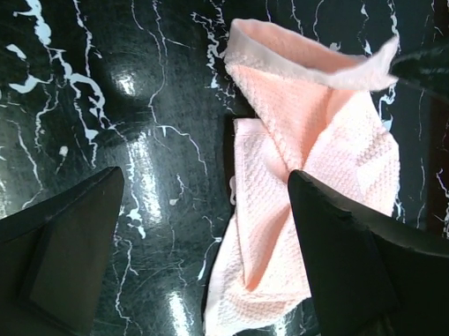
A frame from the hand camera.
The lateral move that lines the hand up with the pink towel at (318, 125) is 10 centimeters to the right.
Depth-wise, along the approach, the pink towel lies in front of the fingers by 12 centimeters.
